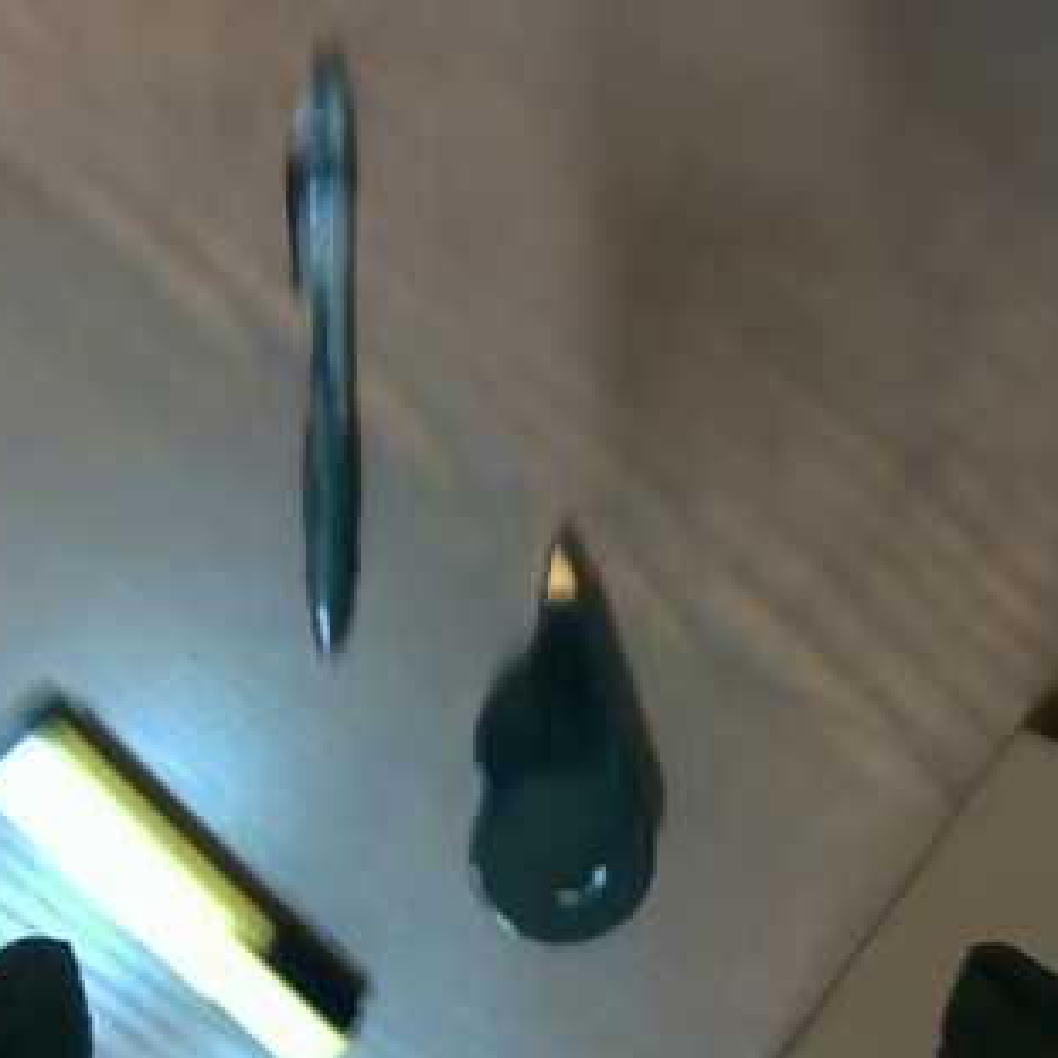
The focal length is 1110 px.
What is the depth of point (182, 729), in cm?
28.1
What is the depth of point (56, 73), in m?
0.262
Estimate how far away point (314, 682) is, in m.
0.281
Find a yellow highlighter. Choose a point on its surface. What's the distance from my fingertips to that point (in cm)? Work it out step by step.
Where the fingertips would meet: at (495, 1004), depth: about 9.5 cm
Yellow highlighter: at (124, 838), depth: about 26.9 cm
Forward = object depth - fingertip depth = 26.9 - 9.5 = 17.4 cm
Right of the fingertips: about -9.2 cm
Down from the fingertips: about 2.1 cm
Total distance = sqrt(forward^2 + right^2 + down^2) = sqrt(17.4^2 + (-9.2)^2 + 2.1^2) = 19.8 cm
